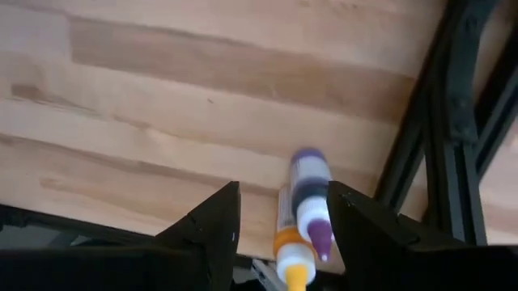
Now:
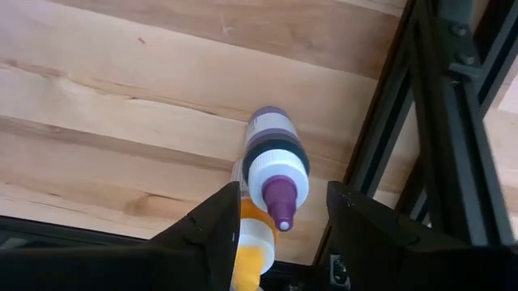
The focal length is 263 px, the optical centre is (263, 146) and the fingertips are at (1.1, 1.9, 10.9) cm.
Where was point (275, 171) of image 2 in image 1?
[317, 215]
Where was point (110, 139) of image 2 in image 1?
[183, 171]
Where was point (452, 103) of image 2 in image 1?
[452, 163]
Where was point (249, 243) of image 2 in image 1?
[297, 262]
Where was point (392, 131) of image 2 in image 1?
[409, 173]
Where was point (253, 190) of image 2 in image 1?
[301, 225]
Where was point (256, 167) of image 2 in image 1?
[303, 208]
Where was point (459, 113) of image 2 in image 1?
[457, 171]
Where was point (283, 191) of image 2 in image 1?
[323, 232]
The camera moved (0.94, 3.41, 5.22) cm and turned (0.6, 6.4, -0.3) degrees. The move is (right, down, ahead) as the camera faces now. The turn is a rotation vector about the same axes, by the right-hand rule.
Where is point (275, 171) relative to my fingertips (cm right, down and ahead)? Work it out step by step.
In image 1: (317, 215)
Lens distortion: small
Without the rotation = (317, 215) rotated by (-0.6, -6.4, 0.3) degrees = (287, 217)
Shift in y = 217 - 171 = 46 px
Pixels from centre = 217 - 146 = 71 px
Depth = (focal length * move down - pixels from centre * move ahead) / shift = (263 * 3.41 - 71 * 5.22) / 46 = (896.83 - 370.62) / 46 = 526.21 / 46 = 11.4 cm
Right of the camera = (x - centre x) * depth / focal length = (275 - 263) * 11.4 / 263 = 0.5 cm
Down from the camera = (y - centre y) * depth / focal length = (171 - 146) * 11.4 / 263 = 1.1 cm
From the fingertips = (right, down, depth) - fingertips = (0.5, 1.1, 11.4) - (1.1, 1.9, 10.9) = (-0.6, -0.8, 0.5) cm
Is that point where the fingertips would close? maybe
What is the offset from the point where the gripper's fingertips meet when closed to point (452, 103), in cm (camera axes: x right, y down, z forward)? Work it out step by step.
In image 1: (452, 163)
Lens distortion: small
Without the rotation = (452, 163) rotated by (-0.6, -6.4, 0.3) degrees = (411, 165)
Shift in y = 165 - 103 = 62 px
Pixels from centre = 165 - 146 = 19 px
Depth = (focal length * move down - pixels from centre * move ahead) / shift = (263 * 3.41 - 19 * 5.22) / 62 = (896.83 - 99.18) / 62 = 797.65 / 62 = 12.9 cm
Right of the camera = (x - centre x) * depth / focal length = (452 - 263) * 12.9 / 263 = 9.3 cm
Down from the camera = (y - centre y) * depth / focal length = (103 - 146) * 12.9 / 263 = -2.1 cm
From the fingertips = (right, down, depth) - fingertips = (9.3, -2.1, 12.9) - (1.1, 1.9, 10.9) = (8.2, -4.0, 2.0) cm
Is that point where the fingertips would close? no
